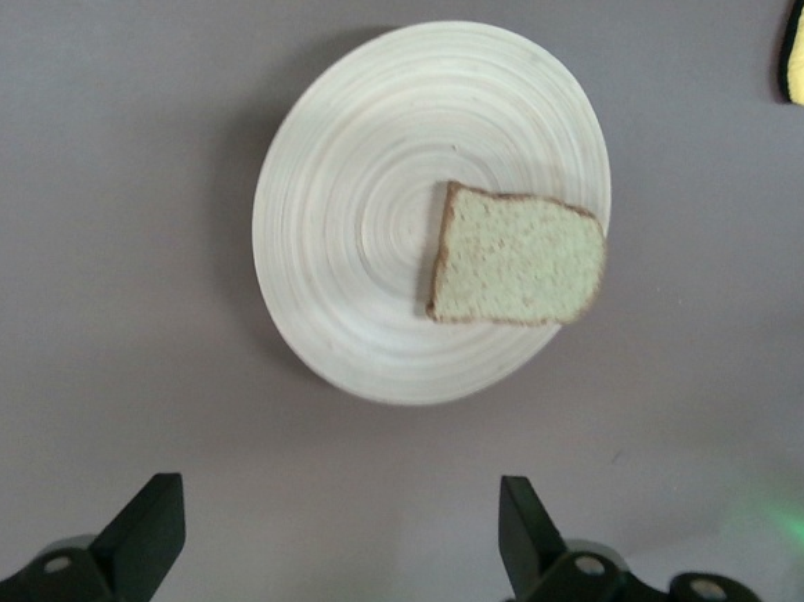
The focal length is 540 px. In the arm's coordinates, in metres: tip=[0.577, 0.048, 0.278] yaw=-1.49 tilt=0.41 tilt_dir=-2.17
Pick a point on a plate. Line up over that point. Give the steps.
Plate: pixel (371, 230)
Spot straight below the gripper: (243, 269)
Gap right in the image ~ 0.103 m
Gap up in the image ~ 0.025 m
Image right, in the arm's axes = (cos(yaw), sin(yaw)) = (cos(-1.49), sin(-1.49)) = (0.081, -0.997)
Image up, in the arm's axes = (-sin(yaw), cos(yaw)) = (0.997, 0.081)
Move = gap right * image right + gap up * image up = 0.103 * (0.081, -0.997) + 0.025 * (0.997, 0.081) = (0.033, -0.101) m
Target = tip + move = (0.577, 0.048) + (0.033, -0.101) = (0.610, -0.053) m
Length of the move = sqrt(0.033**2 + (-0.101)**2) = 0.106 m
Lined up before moving (within 0.02 m)? 0.106 >= 0.02, so no
